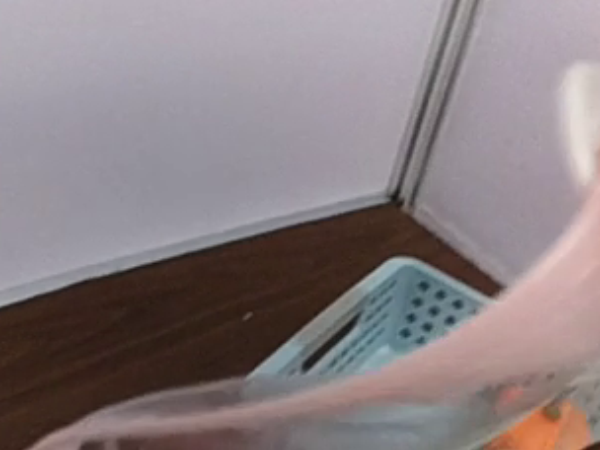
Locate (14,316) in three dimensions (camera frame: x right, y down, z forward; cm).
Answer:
(-22.4, 6.6, 48.5)

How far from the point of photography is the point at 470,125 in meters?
0.724

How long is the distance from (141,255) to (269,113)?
0.576ft

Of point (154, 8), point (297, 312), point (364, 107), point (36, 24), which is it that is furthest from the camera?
point (364, 107)

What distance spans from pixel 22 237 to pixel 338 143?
0.338 meters

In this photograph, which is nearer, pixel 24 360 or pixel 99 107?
pixel 24 360

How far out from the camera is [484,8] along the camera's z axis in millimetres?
686

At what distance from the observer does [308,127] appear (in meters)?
0.660

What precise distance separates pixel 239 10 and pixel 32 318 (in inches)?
11.79

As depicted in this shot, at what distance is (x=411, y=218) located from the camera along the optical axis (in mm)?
738

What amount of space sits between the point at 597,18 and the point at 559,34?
0.045m

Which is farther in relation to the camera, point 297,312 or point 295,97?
point 295,97

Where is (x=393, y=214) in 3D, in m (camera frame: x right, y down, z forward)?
(0.104, -0.013, 0.735)

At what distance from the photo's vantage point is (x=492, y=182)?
71.3 centimetres

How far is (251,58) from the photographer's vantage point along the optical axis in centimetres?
57.3

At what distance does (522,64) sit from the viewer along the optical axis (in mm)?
661

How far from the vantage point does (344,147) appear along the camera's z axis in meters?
0.706

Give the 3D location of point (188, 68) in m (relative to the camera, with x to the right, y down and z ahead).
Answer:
(-0.092, -0.131, 0.538)

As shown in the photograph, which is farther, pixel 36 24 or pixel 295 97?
pixel 295 97

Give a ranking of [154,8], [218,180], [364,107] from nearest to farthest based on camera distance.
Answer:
[154,8], [218,180], [364,107]

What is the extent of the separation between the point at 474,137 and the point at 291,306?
0.309 metres

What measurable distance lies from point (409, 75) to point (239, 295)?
0.320m

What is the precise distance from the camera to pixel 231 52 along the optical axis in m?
0.556
